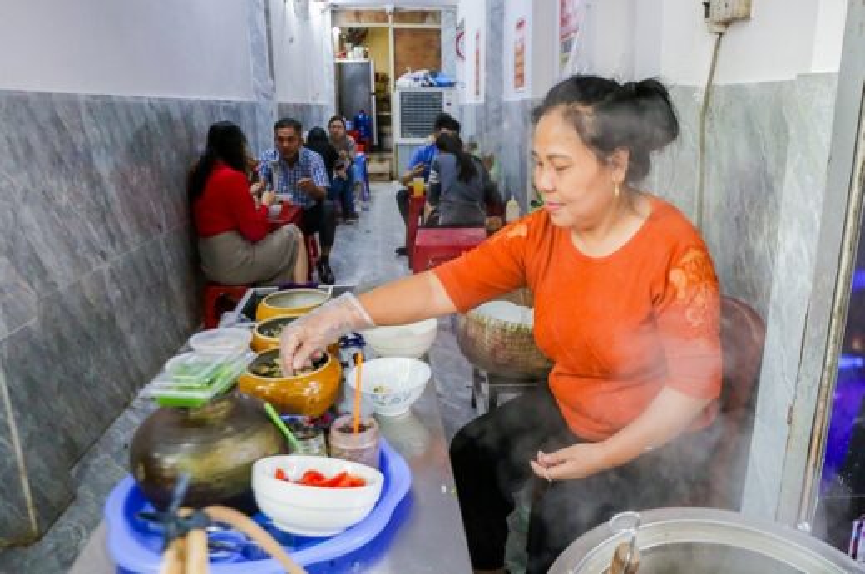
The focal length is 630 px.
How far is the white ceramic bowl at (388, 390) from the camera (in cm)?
177.5
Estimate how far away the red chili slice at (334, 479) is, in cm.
122.9
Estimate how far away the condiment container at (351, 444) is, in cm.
135.4
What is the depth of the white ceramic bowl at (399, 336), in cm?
196.3
